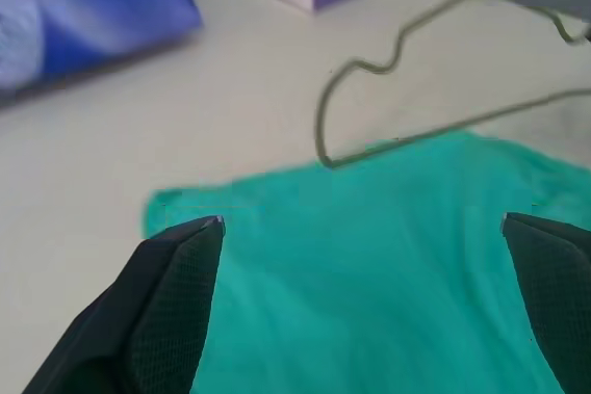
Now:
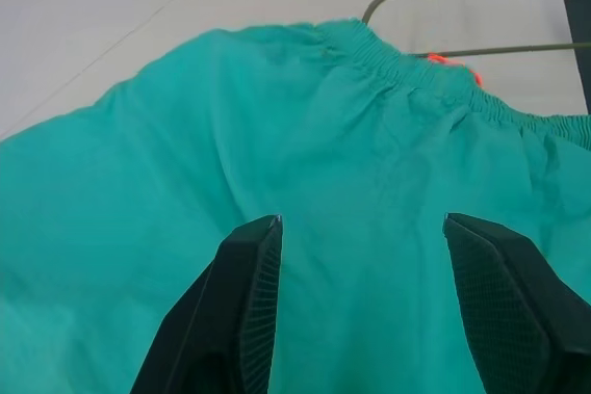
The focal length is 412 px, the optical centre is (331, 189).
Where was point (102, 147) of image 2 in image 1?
[370, 201]
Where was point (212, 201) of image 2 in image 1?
[453, 275]
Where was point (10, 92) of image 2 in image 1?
[298, 131]
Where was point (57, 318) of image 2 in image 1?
[340, 329]
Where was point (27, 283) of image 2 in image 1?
[318, 293]
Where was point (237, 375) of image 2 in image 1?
on the gripper
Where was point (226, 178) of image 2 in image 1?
[464, 259]
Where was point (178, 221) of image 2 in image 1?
[425, 283]
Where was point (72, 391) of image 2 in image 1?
[347, 388]
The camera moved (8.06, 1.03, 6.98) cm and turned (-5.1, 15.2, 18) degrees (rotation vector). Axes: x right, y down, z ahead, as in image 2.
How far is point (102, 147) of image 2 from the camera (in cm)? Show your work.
In image 1: (370, 201)
Lens distortion: small
Corrected for the turn = (370, 201) rotated by (5.1, -15.2, -18) degrees = (258, 169)
Parallax in x = 258 - 102 = 156 px
Pixels from centre = 258 - 331 = -73 px
Depth = (focal length * move right - pixels from centre * move ahead) / parallax = (412 * 8.06 - (-73) * 6.98) / 156 = (3320.72 - (-509.54)) / 156 = 3830.26 / 156 = 24.6 cm
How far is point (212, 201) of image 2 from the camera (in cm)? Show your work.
In image 1: (453, 275)
Lens distortion: small
Corrected for the turn = (453, 275) rotated by (5.1, -15.2, -18) degrees = (355, 212)
Parallax in x = 355 - 212 = 143 px
Pixels from centre = 355 - 331 = 24 px
Depth = (focal length * move right - pixels from centre * move ahead) / parallax = (412 * 8.06 - 24 * 6.98) / 143 = (3320.72 - 167.52) / 143 = 3153.2 / 143 = 22.1 cm
